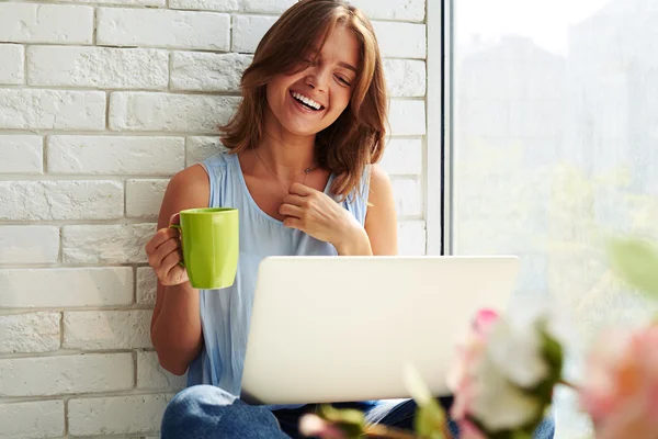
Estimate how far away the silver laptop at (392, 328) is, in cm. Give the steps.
Edges: (253, 304), (507, 304)
Real size: about 36.6 cm
Apparent size = 507 - 253 = 254 px
Focal length: about 760 px
Distance = focal length * real size / apparent size = 760 * 36.6 / 254 = 109.5 cm
